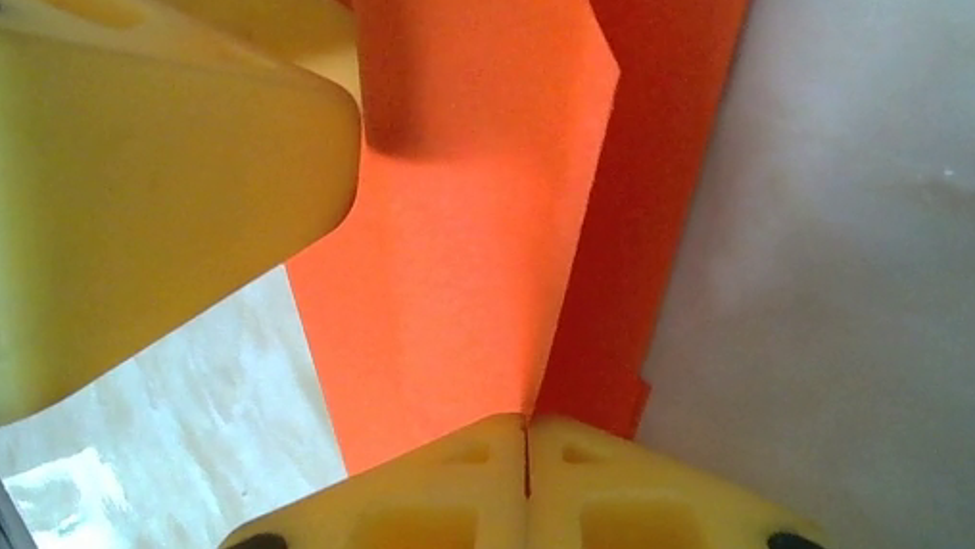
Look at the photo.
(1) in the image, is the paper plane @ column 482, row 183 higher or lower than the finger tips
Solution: higher
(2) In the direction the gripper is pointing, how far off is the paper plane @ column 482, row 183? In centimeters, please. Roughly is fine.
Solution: about 2 cm
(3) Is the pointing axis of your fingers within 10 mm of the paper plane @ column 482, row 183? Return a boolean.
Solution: false
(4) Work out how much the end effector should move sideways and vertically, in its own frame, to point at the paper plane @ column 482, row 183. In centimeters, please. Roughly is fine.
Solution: left 1 cm / up 3 cm
